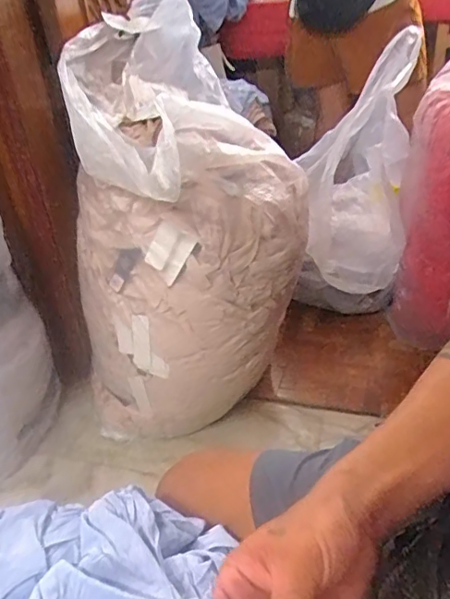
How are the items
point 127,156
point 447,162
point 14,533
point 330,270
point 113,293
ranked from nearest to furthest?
point 14,533 < point 127,156 < point 447,162 < point 113,293 < point 330,270

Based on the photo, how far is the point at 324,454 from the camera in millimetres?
542

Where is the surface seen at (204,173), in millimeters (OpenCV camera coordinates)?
(-38, -239, 979)

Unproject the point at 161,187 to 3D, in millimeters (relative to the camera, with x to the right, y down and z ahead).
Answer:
(-102, -179, 832)

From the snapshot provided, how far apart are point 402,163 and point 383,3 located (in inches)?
22.94

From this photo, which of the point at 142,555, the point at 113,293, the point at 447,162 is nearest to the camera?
the point at 142,555

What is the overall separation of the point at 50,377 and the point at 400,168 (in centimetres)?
102.6

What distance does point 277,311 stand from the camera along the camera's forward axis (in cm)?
115.2

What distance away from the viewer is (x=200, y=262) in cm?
104.0

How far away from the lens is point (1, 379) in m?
1.186

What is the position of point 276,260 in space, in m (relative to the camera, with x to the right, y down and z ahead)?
(0.107, -0.080, 1.074)

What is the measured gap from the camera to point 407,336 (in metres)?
1.462

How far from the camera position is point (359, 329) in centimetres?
156.4

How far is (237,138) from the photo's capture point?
105.7 centimetres

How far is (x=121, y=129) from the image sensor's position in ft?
3.537

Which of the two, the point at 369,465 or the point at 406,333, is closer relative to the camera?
the point at 369,465

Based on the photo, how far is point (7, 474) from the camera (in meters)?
1.218

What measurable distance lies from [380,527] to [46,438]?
111.9 centimetres

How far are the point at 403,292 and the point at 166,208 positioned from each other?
75.2 centimetres

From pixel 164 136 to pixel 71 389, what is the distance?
2.658 feet

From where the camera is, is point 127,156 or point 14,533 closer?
point 14,533

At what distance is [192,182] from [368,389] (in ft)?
2.499
